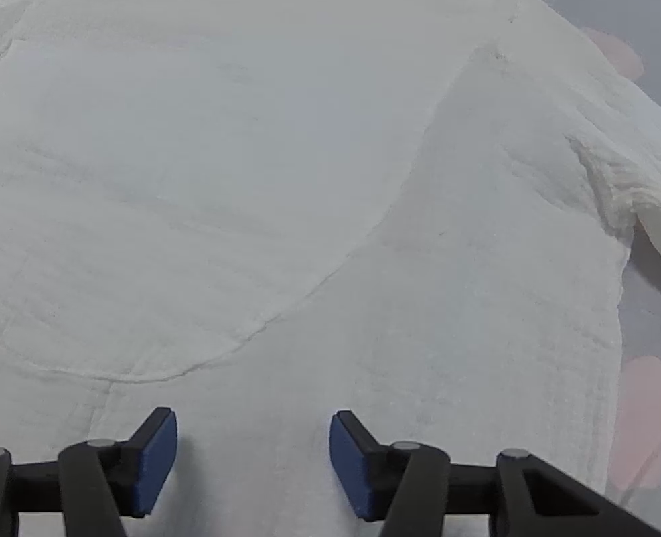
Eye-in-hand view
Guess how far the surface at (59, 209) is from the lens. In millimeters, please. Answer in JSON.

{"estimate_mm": 227}

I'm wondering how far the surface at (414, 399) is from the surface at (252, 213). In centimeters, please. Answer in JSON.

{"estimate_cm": 11.4}

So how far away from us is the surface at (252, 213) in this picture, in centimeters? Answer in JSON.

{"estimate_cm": 23.8}

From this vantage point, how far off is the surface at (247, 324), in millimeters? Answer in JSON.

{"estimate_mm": 211}

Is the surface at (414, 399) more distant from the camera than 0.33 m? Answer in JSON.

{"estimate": false}

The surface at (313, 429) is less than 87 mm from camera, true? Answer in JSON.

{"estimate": false}

